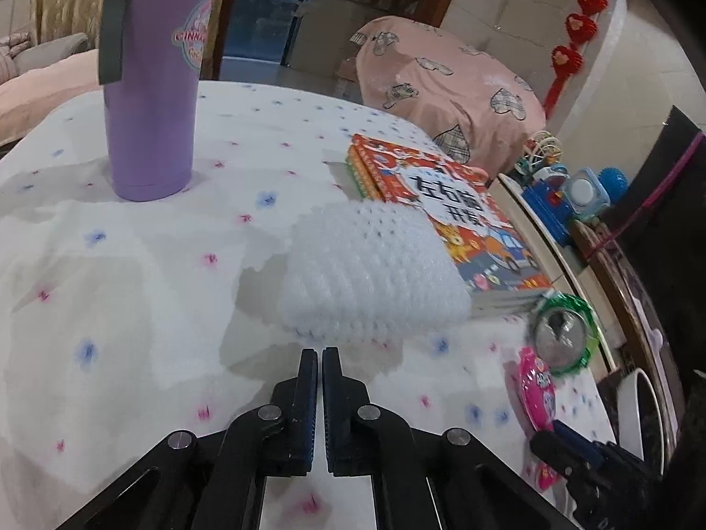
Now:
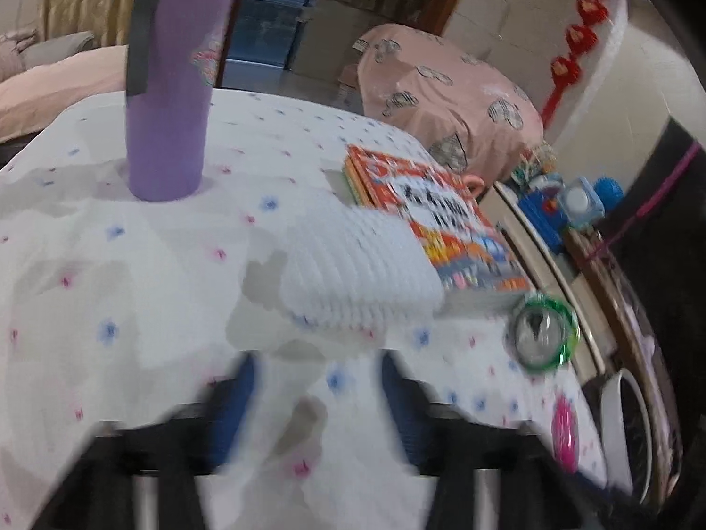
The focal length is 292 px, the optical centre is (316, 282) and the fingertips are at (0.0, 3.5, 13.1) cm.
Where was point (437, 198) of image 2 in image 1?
[450, 190]
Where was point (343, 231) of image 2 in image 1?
[352, 230]
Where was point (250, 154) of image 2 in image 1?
[245, 146]
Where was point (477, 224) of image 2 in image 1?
[493, 218]
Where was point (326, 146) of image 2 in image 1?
[328, 136]
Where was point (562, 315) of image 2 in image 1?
[582, 313]
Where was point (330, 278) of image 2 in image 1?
[338, 286]
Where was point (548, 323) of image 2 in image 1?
[570, 325]
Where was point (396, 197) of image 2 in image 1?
[407, 190]
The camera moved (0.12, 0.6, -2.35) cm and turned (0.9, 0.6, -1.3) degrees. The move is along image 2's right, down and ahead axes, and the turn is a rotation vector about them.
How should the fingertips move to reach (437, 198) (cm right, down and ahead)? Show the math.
Same point in image 1: (450, 190)
Lens distortion: too large to triangulate
Estimated depth ≈ 26.0 cm
Right of the camera ≈ 11.9 cm
Down from the camera ≈ -8.2 cm
From the fingertips = (right, down, depth) - fingertips = (11.9, -8.2, 26.0) - (0.0, 3.5, 13.1) = (11.9, -11.7, 12.9) cm
Would closing now pinch that exact spot? no
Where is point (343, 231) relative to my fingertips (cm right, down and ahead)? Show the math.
Same point in image 1: (352, 230)
Lens distortion: small
Without the rotation = (352, 230) rotated by (-0.9, -0.6, 1.3) degrees = (350, 236)
Shift in x = 350 - 343 = 7 px, too small to triangulate
Estimated depth ≈ 13.6 cm
Right of the camera = (x - centre x) × depth / focal length = (343 - 316) × 13.6 / 292 = 1.3 cm
Down from the camera = (y - centre y) × depth / focal length = (231 - 282) × 13.6 / 292 = -2.4 cm
From the fingertips = (right, down, depth) - fingertips = (1.3, -2.4, 13.6) - (0.0, 3.5, 13.1) = (1.3, -5.9, 0.5) cm
Would closing now pinch that exact spot? no
